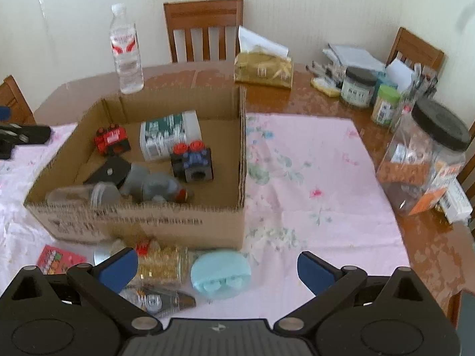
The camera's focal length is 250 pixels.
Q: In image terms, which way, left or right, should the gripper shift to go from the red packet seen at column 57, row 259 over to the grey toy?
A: right
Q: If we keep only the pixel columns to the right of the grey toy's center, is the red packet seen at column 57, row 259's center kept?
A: no
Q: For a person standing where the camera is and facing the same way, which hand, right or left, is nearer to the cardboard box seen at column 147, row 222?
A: left
